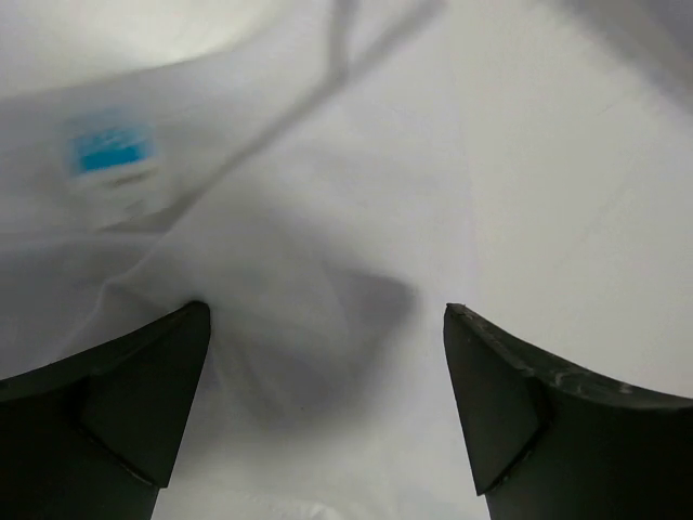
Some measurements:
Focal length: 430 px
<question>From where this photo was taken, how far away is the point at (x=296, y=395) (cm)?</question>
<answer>Depth: 17.4 cm.</answer>
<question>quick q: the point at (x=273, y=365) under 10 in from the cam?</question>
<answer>Yes.</answer>
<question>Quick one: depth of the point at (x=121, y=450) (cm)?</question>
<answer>Looks like 9.3 cm.</answer>
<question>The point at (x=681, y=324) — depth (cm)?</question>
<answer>I'd say 30.9 cm.</answer>
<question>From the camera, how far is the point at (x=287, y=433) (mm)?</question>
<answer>It's 178 mm away.</answer>
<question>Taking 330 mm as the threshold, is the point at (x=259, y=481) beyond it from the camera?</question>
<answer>No.</answer>
